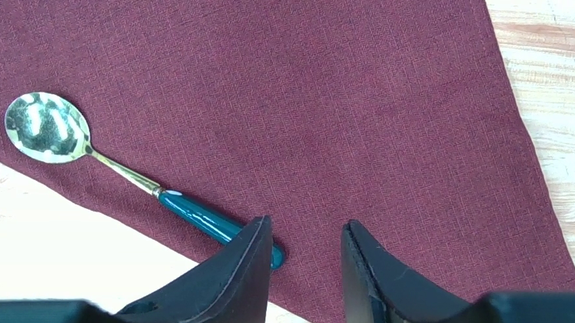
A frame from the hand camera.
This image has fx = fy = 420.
**Question:** Depth to pixel <465, 191>, please.
**Answer:** 0.241 m.

**Question:** What distance is pixel <159, 238> from the camera at?
**Answer:** 0.257 m.

**Question:** Give me the depth of pixel <495, 57>.
**Answer:** 0.235 m.

**Question:** How far from the camera would you say pixel <22, 53> is?
**Answer:** 0.269 m.

